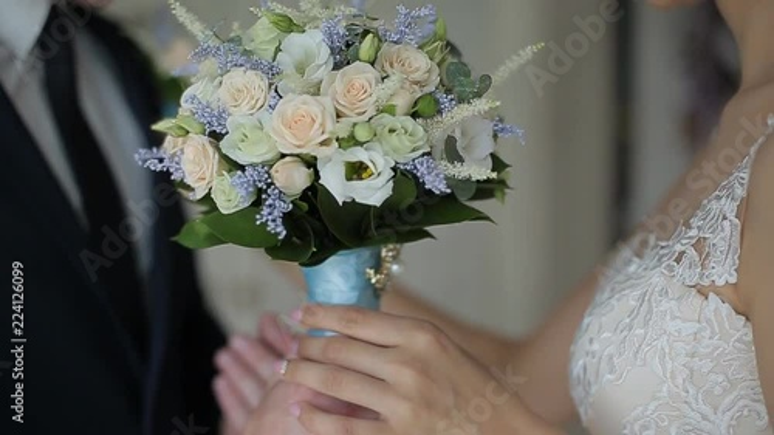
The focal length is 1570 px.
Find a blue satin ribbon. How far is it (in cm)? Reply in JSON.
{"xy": [344, 280], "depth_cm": 129.6}
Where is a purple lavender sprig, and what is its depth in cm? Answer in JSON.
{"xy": [234, 59], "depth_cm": 120.1}
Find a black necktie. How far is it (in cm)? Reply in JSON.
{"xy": [93, 180], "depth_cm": 137.6}
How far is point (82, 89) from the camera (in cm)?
137.1
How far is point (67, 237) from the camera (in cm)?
133.7
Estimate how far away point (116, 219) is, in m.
1.404
